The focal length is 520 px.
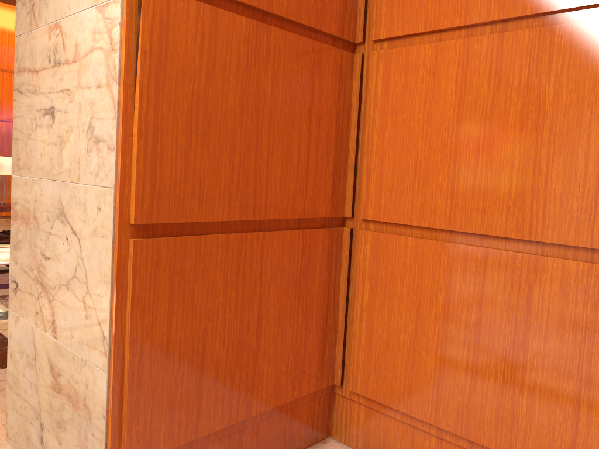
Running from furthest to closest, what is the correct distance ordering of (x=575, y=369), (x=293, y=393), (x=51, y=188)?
(x=293, y=393) > (x=51, y=188) > (x=575, y=369)

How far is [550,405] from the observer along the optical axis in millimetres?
1800

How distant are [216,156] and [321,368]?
1.14m

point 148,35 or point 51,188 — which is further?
point 51,188

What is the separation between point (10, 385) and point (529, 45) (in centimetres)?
255

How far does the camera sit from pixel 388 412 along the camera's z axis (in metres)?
2.28

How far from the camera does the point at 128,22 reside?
5.25 ft

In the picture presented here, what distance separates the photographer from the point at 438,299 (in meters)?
2.09

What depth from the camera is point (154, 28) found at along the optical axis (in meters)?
1.64

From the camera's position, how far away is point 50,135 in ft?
6.51

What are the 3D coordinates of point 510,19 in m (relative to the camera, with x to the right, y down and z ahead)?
(0.78, -0.68, 1.91)

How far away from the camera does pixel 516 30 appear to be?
190 cm

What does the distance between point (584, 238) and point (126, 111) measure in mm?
1546

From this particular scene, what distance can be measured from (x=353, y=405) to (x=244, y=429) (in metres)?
0.57

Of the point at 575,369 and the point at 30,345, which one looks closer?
the point at 575,369

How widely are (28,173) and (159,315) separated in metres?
0.91

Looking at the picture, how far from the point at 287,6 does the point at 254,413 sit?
164 cm

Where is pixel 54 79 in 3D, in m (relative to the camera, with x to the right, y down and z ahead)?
(-0.93, -0.47, 1.95)

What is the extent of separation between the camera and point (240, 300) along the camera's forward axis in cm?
199

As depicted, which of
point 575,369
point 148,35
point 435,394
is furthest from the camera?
point 435,394

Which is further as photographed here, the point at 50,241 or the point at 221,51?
the point at 50,241

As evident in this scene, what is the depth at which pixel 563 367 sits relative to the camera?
1.77m

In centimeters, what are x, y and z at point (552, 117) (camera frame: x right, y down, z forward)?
(87, -30, 179)
